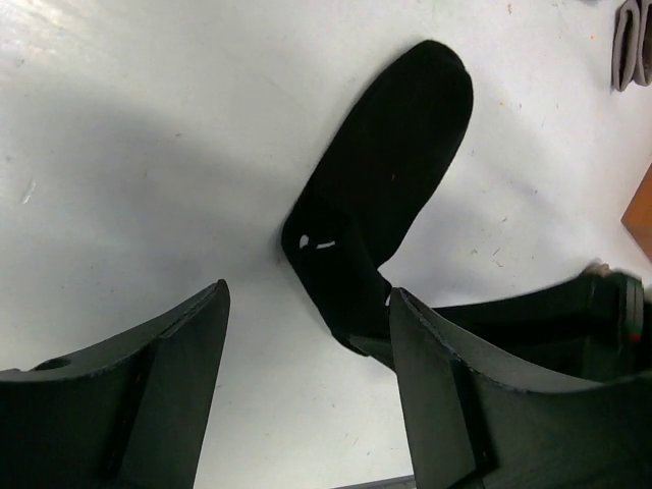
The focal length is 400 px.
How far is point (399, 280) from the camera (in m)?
0.273
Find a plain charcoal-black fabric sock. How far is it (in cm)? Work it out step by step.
Location: (385, 162)
Endpoints: (323, 317), (425, 41)
Apparent span = √((425 - 323)² + (317 - 41)²) = 294 px
Physical span ≈ 16.3 cm
Distance = focal length · physical span / apparent span = 400 · 16.3 / 294 = 22.2 cm
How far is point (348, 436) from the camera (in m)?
0.302
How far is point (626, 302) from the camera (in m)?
0.154
